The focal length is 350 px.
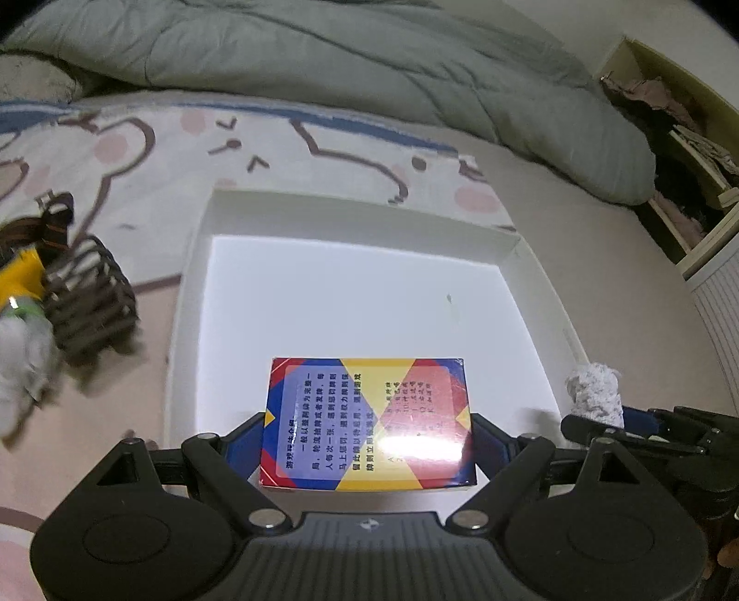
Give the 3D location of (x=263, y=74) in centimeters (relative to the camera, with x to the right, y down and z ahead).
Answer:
(-17.4, -43.8, 43.0)

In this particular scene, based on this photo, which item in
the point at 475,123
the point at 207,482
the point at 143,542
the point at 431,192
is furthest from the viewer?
the point at 475,123

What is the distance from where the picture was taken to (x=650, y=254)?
29.55 inches

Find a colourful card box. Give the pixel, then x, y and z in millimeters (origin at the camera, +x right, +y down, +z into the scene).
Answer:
(367,420), at (0, 32, 132)

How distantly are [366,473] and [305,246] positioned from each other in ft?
0.738

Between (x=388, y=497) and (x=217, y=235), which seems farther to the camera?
(x=217, y=235)

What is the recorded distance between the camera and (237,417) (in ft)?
0.661

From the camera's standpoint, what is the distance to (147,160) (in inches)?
10.87

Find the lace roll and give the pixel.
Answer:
(596, 390)

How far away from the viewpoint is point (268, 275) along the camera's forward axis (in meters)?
0.267

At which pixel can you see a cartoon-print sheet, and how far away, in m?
[278, 152], 0.344 m

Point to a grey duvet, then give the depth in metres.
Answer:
(369, 69), 0.485 metres

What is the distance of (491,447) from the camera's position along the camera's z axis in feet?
0.383

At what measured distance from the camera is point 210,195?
0.226m

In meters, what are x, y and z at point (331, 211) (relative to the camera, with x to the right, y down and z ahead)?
(-0.032, -0.108, 0.281)

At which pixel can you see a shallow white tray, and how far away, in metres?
[199,259], 0.219 metres

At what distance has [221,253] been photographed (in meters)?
0.262

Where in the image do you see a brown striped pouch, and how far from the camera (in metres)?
[90,300], 0.160 metres

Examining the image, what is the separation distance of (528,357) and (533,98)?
27.31 inches

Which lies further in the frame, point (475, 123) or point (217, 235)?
point (475, 123)

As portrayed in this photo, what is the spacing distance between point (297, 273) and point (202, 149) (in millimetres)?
201

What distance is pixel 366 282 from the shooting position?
11.65 inches

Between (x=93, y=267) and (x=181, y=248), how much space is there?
0.293 feet
